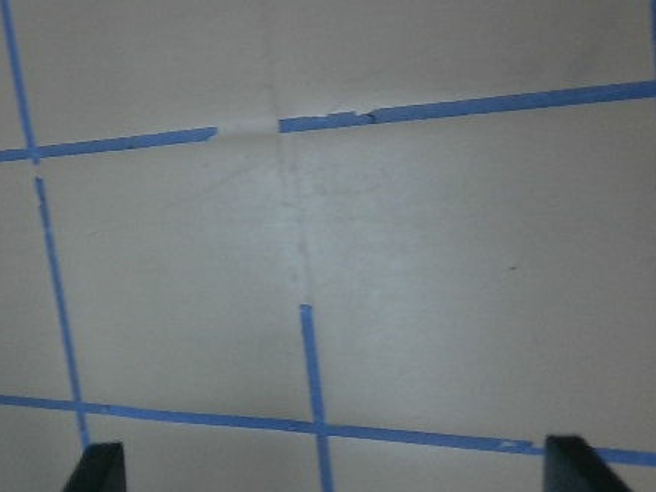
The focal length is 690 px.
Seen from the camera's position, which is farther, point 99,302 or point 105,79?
point 99,302

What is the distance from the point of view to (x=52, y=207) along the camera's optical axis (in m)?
0.587

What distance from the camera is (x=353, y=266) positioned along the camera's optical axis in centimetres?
50.6

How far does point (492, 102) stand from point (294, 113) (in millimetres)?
137

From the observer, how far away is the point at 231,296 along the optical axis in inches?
21.55

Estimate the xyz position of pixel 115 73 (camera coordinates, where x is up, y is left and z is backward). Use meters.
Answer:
(0.138, 0.169, -0.534)

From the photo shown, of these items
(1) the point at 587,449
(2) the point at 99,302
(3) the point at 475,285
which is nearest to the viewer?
(1) the point at 587,449

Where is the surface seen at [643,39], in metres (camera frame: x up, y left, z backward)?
(0.122, -0.185, -0.410)

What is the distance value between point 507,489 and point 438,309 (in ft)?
0.455

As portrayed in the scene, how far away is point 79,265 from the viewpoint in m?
0.593

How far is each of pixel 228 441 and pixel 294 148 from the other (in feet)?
0.840

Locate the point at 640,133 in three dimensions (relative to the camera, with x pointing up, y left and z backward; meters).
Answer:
(0.068, -0.187, -0.424)

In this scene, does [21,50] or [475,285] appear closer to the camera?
[475,285]

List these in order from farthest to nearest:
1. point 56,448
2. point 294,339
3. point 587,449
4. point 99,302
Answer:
point 56,448, point 99,302, point 294,339, point 587,449

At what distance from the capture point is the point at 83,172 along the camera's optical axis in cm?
56.7

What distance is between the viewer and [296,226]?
0.514 metres

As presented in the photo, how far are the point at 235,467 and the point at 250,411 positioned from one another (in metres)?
0.057

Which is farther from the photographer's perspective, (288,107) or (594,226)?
(288,107)

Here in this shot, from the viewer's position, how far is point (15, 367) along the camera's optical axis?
0.648 metres

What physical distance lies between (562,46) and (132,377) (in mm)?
433

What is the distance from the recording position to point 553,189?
0.448 metres

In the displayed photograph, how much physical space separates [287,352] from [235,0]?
269mm

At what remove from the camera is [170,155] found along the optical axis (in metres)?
0.535
